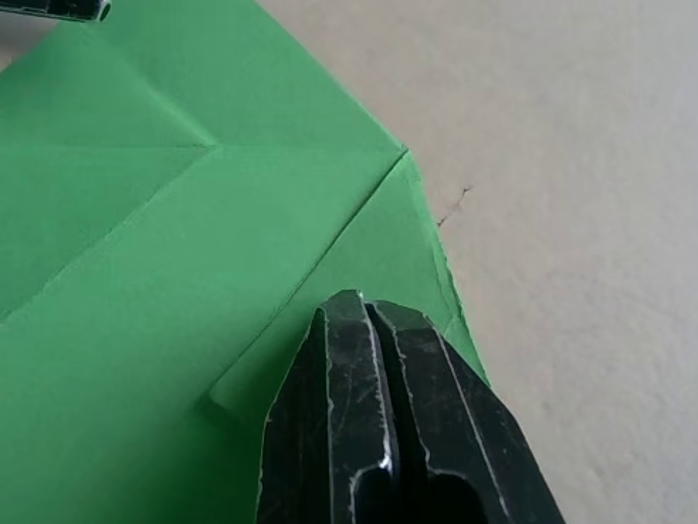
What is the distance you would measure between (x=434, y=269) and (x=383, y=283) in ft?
0.035

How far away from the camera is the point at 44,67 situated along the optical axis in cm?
12.1

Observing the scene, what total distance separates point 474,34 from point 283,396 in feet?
0.366

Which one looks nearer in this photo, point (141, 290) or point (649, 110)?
point (141, 290)

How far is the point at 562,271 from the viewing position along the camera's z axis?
0.108 metres

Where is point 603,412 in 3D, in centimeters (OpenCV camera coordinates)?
(4.3, 2.5, 9.5)

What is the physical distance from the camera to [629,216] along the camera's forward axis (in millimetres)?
117

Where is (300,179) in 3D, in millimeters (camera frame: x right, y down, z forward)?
(-10, -17, 116)

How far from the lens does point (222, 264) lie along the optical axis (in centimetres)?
10.6

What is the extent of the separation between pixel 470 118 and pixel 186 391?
0.278 feet

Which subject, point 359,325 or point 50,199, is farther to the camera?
point 50,199

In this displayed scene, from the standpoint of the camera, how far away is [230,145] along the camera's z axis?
4.65 inches

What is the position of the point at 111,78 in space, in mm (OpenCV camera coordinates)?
(-54, -41, 122)

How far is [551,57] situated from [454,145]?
0.136ft

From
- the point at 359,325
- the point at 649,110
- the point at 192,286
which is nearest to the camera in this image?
the point at 359,325

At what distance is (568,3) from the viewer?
151 mm

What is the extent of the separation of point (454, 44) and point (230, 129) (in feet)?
0.203

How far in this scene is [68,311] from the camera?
3.84 inches

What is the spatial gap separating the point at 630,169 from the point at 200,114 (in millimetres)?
96

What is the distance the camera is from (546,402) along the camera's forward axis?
9.5 cm

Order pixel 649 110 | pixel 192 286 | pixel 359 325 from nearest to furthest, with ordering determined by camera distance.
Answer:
1. pixel 359 325
2. pixel 192 286
3. pixel 649 110

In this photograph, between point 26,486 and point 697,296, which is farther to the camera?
point 697,296

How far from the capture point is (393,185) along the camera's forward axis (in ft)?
0.387
